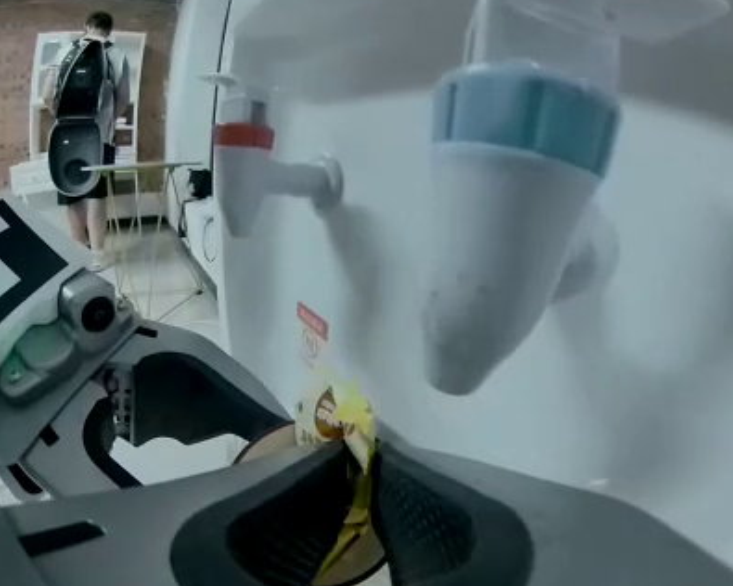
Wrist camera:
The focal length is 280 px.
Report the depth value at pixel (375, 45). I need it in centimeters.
10 cm

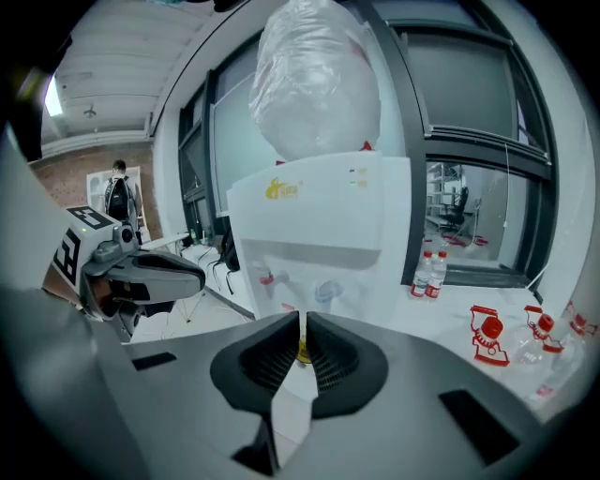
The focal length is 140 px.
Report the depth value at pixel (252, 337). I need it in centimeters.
7 cm

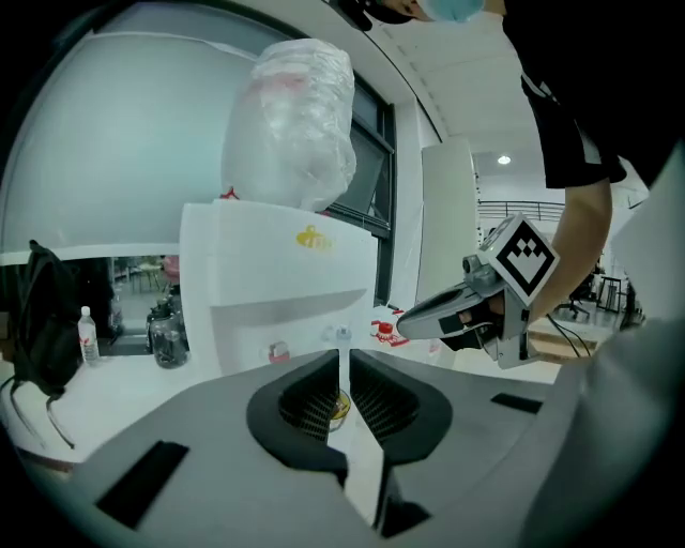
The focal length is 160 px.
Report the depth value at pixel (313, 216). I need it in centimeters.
21 cm

